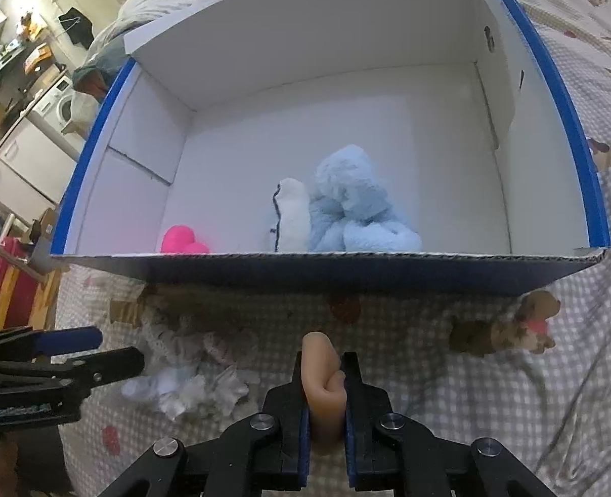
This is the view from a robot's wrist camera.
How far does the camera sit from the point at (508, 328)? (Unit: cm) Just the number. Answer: 15.3
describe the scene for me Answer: An open box with a white interior and blue edges sits on a checked cloth, holding a light blue fluffy toy, a small white item with dark trim and a bright pink object. In front of it are a crumpled pale bundle on the left and a small brown figure on the right, with black gripper jaws at the bottom around a tan, skin-coloured item. A room with white appliances shows in the upper left.
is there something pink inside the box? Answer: Yes, there's a small bright pink item in the box's left corner.
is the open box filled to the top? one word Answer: No
